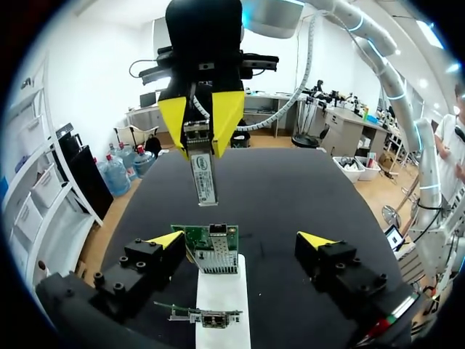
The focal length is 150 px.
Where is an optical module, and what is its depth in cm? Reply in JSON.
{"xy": [203, 179], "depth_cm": 11.3}
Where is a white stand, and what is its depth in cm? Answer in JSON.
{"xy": [221, 298], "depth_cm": 18.1}
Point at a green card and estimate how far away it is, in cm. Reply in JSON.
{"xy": [190, 234], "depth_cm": 14.2}
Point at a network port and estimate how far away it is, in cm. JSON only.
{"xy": [219, 230], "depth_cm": 13.1}
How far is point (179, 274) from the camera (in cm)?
21.3
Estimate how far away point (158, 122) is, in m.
2.717
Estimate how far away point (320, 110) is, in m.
1.839
